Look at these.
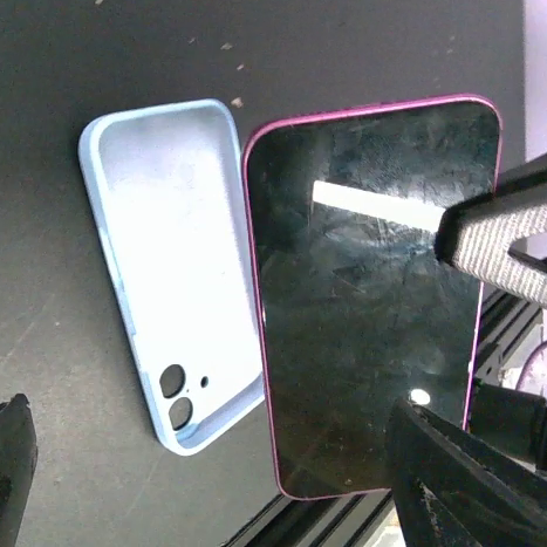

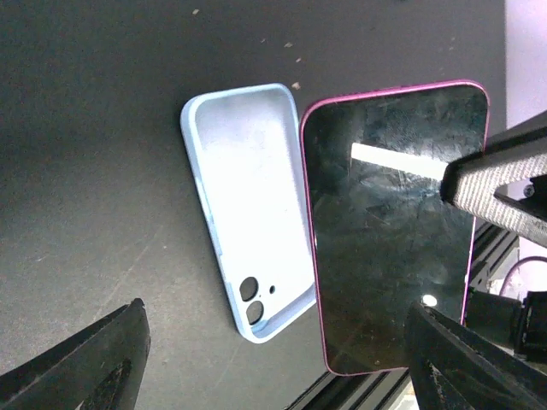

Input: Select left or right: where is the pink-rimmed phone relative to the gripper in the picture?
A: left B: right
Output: B
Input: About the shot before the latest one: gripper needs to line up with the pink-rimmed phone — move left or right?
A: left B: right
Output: B
